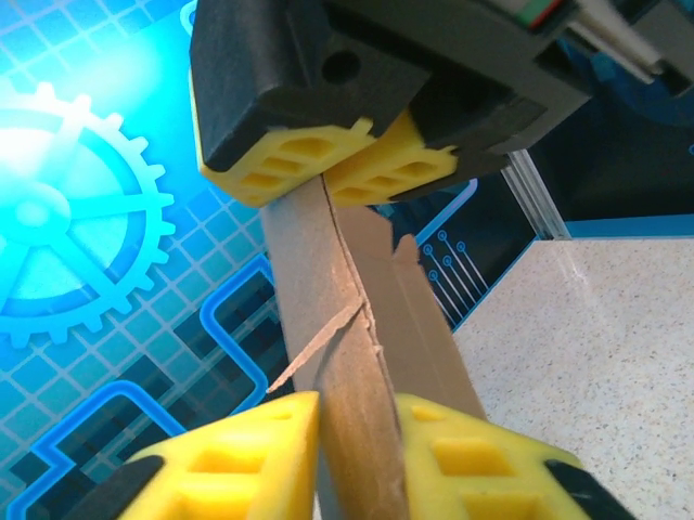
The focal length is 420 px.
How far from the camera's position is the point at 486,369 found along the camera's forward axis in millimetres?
568

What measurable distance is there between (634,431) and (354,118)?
45.2 cm

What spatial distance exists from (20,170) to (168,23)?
0.800 feet

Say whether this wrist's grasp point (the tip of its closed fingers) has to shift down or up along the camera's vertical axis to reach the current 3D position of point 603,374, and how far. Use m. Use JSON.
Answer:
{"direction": "down", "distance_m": 0.091}

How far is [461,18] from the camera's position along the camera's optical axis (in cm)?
5.5

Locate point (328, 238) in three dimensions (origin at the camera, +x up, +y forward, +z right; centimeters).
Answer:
(0.5, 9.8, -0.4)

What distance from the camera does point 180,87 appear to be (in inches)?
20.48

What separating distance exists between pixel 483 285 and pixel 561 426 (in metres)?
0.322

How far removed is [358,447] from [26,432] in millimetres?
540

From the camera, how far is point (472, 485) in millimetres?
57

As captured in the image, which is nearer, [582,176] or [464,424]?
[464,424]

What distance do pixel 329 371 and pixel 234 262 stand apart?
1.581ft

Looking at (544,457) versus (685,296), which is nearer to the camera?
(544,457)

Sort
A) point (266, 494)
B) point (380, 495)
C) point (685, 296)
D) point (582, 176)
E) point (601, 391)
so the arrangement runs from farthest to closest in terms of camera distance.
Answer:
1. point (582, 176)
2. point (685, 296)
3. point (601, 391)
4. point (380, 495)
5. point (266, 494)

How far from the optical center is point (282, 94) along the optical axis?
64 millimetres

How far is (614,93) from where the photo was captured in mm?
551

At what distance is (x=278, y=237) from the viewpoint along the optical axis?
0.371 ft

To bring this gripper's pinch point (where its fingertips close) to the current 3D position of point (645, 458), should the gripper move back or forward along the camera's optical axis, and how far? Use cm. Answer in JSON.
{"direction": "forward", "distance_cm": 27.1}

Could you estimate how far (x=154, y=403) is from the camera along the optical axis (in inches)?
20.23

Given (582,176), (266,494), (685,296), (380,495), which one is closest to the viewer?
(266,494)

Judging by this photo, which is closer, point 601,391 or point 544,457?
point 544,457

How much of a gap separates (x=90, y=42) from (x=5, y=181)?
0.597 feet

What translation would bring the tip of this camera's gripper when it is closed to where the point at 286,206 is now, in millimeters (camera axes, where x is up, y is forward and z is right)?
(48, 17, -17)

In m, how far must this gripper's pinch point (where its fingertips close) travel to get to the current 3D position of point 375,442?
0.014

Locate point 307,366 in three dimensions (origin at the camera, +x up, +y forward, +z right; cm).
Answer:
(-2.5, 9.9, -0.9)

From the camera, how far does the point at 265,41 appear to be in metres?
0.065

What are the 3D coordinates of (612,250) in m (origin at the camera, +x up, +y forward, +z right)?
(0.012, 0.605, 0.383)
